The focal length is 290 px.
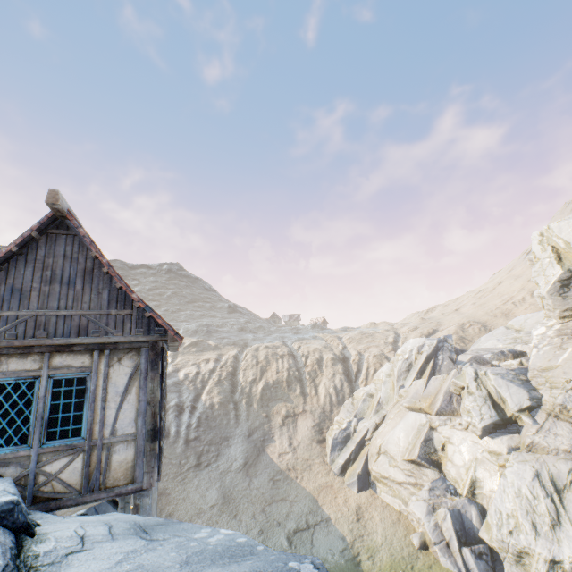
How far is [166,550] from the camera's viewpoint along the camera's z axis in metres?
3.78

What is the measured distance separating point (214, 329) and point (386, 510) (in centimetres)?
5072

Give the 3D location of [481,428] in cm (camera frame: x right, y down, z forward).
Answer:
(1338, 977, 1959)

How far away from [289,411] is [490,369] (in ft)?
67.7

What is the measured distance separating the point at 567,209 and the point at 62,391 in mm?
95381

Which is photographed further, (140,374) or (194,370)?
(194,370)

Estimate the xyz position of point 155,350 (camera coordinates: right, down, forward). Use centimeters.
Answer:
(-302, 149, 659)

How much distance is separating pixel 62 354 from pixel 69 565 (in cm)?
370

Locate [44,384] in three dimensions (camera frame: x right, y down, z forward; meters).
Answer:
(-4.83, 1.97, 5.71)

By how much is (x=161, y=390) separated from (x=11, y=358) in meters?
2.90

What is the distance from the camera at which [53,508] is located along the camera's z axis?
17.4ft

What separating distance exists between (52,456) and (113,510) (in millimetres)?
5134

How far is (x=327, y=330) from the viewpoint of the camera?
244 ft

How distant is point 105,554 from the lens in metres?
3.76

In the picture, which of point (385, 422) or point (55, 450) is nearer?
point (55, 450)

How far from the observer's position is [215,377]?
129 feet

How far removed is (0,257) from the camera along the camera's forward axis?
221 inches

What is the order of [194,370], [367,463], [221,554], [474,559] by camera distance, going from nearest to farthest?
[221,554]
[474,559]
[367,463]
[194,370]

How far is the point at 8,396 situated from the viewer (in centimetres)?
551

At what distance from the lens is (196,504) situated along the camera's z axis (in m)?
21.6

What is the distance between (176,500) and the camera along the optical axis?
21.8m

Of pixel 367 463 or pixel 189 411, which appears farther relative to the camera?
pixel 189 411

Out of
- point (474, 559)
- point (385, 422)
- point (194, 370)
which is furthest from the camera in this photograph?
point (194, 370)
